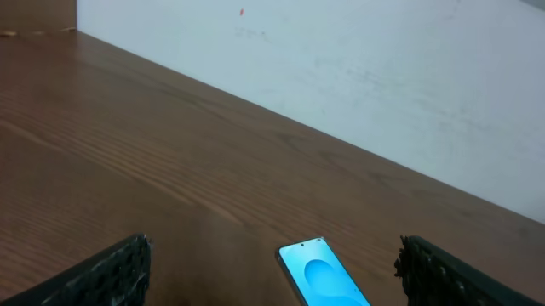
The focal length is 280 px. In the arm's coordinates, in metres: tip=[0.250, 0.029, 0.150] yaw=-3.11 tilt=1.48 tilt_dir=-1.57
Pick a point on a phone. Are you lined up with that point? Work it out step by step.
Phone: pixel (324, 286)
Where the gripper would land if lowered vertically: below the picture
Error right in the picture ≈ 0.110 m
Error up in the picture ≈ 0.105 m
Picture right, in the arm's axes = (cos(yaw), sin(yaw)) = (cos(-3.11), sin(-3.11)) = (-1.000, -0.032)
Picture up, in the arm's axes = (-sin(yaw), cos(yaw)) = (0.032, -1.000)
Move = error right * picture right + error up * picture up = 0.110 * (-1.000, -0.032) + 0.105 * (0.032, -1.000) = (-0.107, -0.109) m
Target = tip + move = (0.250, 0.029) + (-0.107, -0.109) = (0.143, -0.080) m
Distance to move = sqrt((-0.107)^2 + (-0.109)^2) = 0.153 m
Lined up (within 0.02 m)? 0.153 >= 0.02, so no
